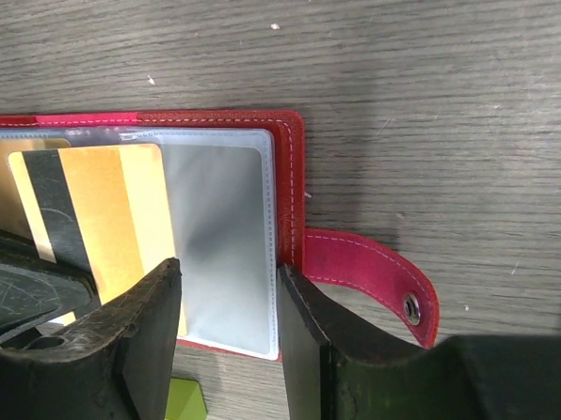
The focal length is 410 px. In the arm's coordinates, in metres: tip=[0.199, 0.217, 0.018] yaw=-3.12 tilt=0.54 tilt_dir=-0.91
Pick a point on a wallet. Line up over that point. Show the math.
Wallet: pixel (232, 149)
Going straight down, the gripper lands at: (228, 271)
Gap right in the image ≈ 0.001 m
Gap up in the image ≈ 0.046 m
Image right, in the arm's axes = (cos(yaw), sin(yaw)) = (cos(-3.12), sin(-3.12)) = (-1.000, -0.022)
Image up, in the arm's axes = (-sin(yaw), cos(yaw)) = (0.022, -1.000)
Move = gap right × image right + gap up × image up = 0.001 × (-1.000, -0.022) + 0.046 × (0.022, -1.000) = (0.000, -0.046) m
Target = tip + move = (0.199, 0.217) + (0.000, -0.046) = (0.199, 0.171) m
Distance to move = √(0.000² + (-0.046)²) = 0.046 m
Lined up to begin with (within 0.02 m)? 0.046 ≥ 0.02, so no
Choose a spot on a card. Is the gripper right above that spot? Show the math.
Card: pixel (93, 188)
Going straight down, the gripper lands at: (228, 271)
Gap right in the image ≈ -0.051 m
Gap up in the image ≈ 0.028 m
Image right, in the arm's axes = (cos(yaw), sin(yaw)) = (cos(-3.12), sin(-3.12)) = (-1.000, -0.022)
Image up, in the arm's axes = (-sin(yaw), cos(yaw)) = (0.022, -1.000)
Move = gap right × image right + gap up × image up = -0.051 × (-1.000, -0.022) + 0.028 × (0.022, -1.000) = (0.052, -0.027) m
Target = tip + move = (0.199, 0.217) + (0.052, -0.027) = (0.251, 0.190) m
Distance to move = √(0.052² + (-0.027)²) = 0.059 m
Lined up (within 0.02 m)? 0.059 ≥ 0.02, so no
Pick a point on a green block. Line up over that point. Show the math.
Green block: pixel (184, 417)
Going straight down, the gripper lands at: (228, 271)
Gap right in the image ≈ -0.020 m
Gap up in the image ≈ -0.080 m
Image right, in the arm's axes = (cos(yaw), sin(yaw)) = (cos(-3.12), sin(-3.12)) = (-1.000, -0.022)
Image up, in the arm's axes = (-sin(yaw), cos(yaw)) = (0.022, -1.000)
Move = gap right × image right + gap up × image up = -0.020 × (-1.000, -0.022) + (-0.080) × (0.022, -1.000) = (0.018, 0.080) m
Target = tip + move = (0.199, 0.217) + (0.018, 0.080) = (0.217, 0.297) m
Distance to move = √(0.018² + 0.080²) = 0.082 m
Lined up to begin with (within 0.02 m)? 0.082 ≥ 0.02, so no
